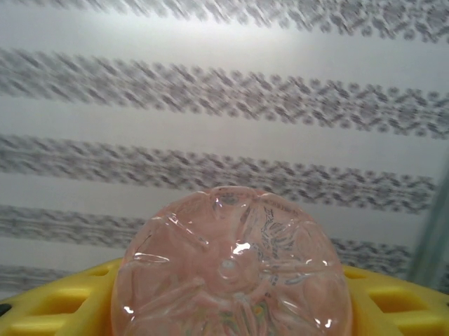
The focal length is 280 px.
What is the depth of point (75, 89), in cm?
43.3
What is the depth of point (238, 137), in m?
0.45
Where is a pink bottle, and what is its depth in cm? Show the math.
Pixel: (231, 260)
Edge pixels: (123, 261), (339, 261)
Size in the image = 339 - 123 = 216 px
Actual size: about 6.0 cm
Distance = focal length * actual size / size in the image = 280 * 6.0 / 216 = 7.8 cm
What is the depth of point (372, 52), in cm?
40.0
